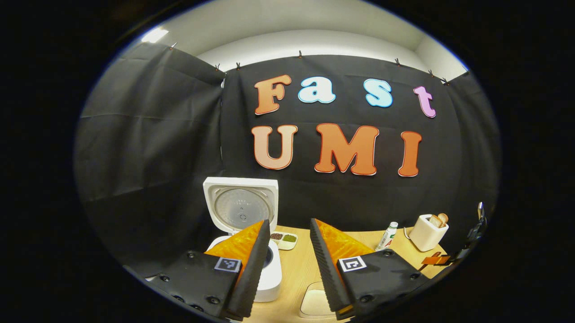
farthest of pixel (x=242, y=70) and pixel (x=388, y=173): pixel (x=242, y=70)
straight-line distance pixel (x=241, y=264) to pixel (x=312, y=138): 824 mm
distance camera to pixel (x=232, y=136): 1060 mm
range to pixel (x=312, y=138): 833 mm
